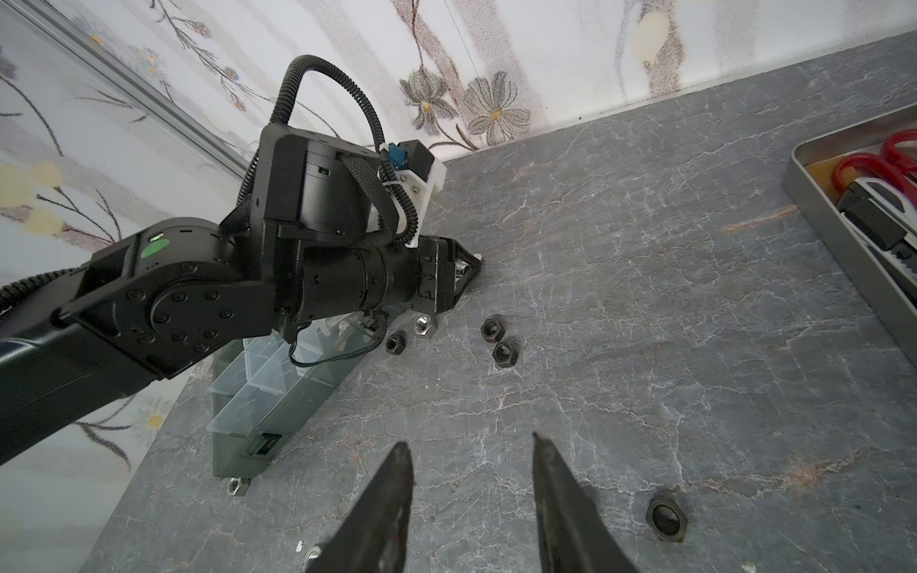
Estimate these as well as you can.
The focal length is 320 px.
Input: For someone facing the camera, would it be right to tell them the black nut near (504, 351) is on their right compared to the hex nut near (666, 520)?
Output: Yes.
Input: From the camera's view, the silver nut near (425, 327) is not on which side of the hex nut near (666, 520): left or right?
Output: Right.
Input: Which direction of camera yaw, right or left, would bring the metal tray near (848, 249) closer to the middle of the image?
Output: Right.
